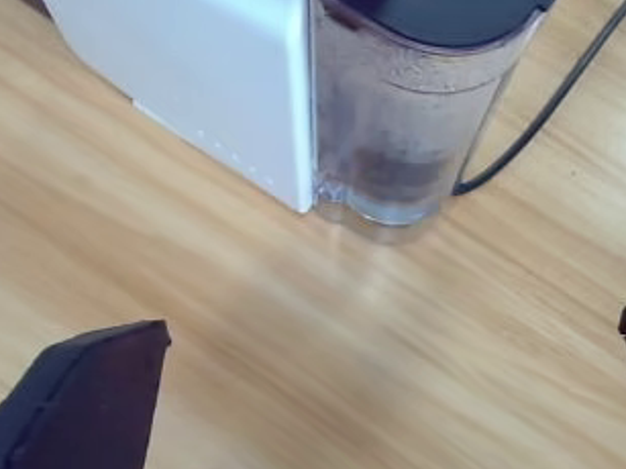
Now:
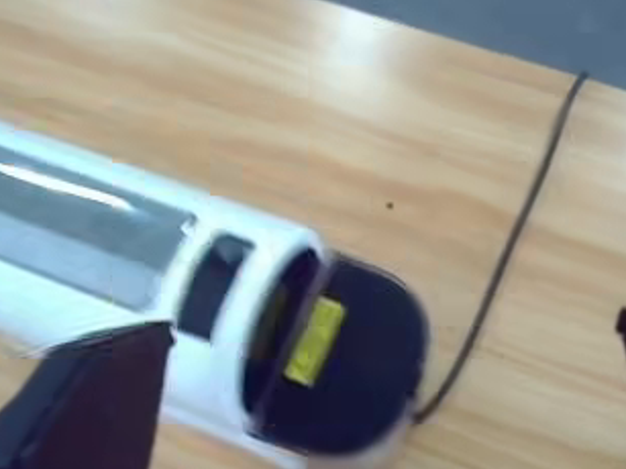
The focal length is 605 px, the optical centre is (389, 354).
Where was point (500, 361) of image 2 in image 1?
[564, 153]
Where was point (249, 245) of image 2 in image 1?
out of view
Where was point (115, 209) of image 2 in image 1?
out of view
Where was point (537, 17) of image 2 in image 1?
out of view
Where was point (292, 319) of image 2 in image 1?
out of view
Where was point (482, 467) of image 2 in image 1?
[522, 262]
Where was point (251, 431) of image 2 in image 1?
out of view
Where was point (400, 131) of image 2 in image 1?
out of view
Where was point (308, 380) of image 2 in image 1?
out of view
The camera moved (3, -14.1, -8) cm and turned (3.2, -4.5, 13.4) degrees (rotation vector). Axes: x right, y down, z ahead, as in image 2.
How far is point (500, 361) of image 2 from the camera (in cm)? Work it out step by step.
Match in image 1: (564, 153)
Lens distortion: small
With the camera's turn undone = (564, 153) rotated by (-3.2, 4.5, -13.4) degrees = (564, 145)
Shift in y = 145 − 361 = -216 px
Pixels from centre = 145 − 354 = -209 px
Depth = (focal length × move down − pixels from centre × move ahead) ÷ shift = (605 × (-14.1) − (-209) × (-8)) ÷ (-216) = (-8530.5 − 1672) ÷ (-216) = -10202.5 ÷ (-216) = 47.2 cm
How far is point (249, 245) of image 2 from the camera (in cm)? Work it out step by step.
Match in image 1: out of view, so can't triangulate
Estimated depth ≈ 26.1 cm
